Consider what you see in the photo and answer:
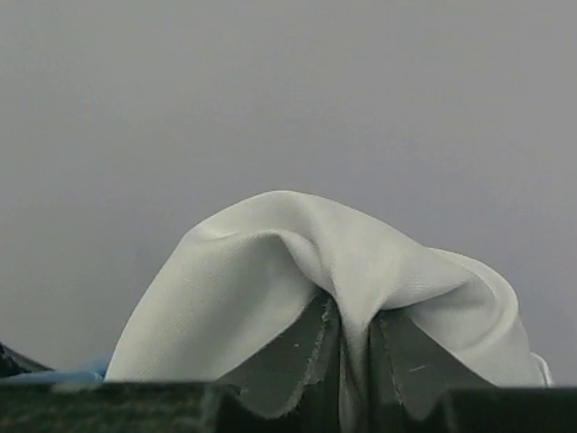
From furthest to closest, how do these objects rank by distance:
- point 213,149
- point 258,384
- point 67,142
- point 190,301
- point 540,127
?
point 67,142
point 213,149
point 540,127
point 190,301
point 258,384

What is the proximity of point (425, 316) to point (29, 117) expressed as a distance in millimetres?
443

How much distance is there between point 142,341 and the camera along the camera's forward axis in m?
0.144

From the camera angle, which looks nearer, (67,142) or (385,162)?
(385,162)

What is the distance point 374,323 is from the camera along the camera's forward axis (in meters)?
0.114

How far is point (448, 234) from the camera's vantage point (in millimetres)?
284

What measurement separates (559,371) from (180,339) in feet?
0.695

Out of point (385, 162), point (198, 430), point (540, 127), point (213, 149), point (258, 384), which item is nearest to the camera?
point (198, 430)

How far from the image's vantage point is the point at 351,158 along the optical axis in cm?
31.1

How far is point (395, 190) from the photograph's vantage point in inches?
11.75

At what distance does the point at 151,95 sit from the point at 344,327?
0.315 m

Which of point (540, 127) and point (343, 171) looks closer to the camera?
point (540, 127)

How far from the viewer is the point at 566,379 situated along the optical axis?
10.46 inches

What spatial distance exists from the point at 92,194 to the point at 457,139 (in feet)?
1.003

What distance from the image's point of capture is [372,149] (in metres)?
0.302

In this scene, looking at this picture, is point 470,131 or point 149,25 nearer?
point 470,131

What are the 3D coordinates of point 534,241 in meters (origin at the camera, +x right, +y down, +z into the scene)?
(0.119, 0.012, 0.258)

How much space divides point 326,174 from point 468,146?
87mm

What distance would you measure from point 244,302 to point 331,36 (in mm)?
201

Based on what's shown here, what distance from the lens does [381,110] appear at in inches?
11.55

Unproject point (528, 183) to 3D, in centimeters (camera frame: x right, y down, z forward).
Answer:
(11.4, -1.6, 25.4)

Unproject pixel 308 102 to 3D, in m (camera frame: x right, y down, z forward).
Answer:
(0.011, -0.065, 0.319)

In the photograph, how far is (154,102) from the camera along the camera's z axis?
1.289 ft
